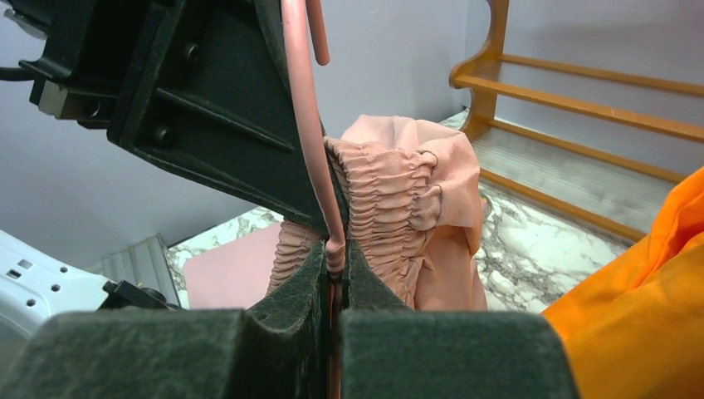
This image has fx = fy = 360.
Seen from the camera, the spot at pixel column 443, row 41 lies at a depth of 0.78 metres.
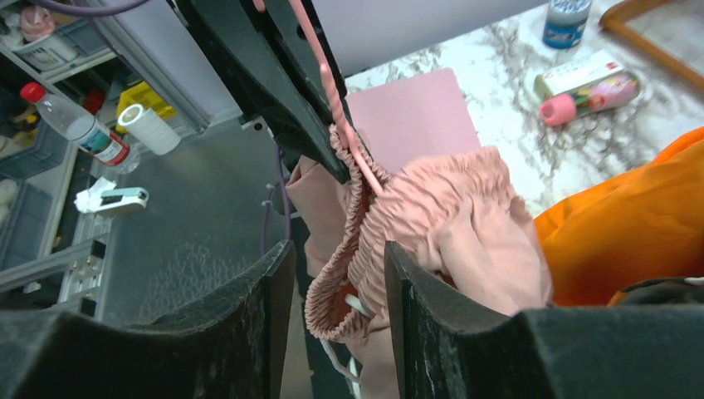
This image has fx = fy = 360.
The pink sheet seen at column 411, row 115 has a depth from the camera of 0.65 metres.
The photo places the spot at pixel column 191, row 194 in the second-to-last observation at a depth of 0.63 metres.
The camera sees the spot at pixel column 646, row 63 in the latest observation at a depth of 0.58 metres.
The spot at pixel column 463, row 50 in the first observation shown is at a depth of 0.83 metres.
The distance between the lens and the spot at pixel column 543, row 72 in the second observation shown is 0.62 metres.
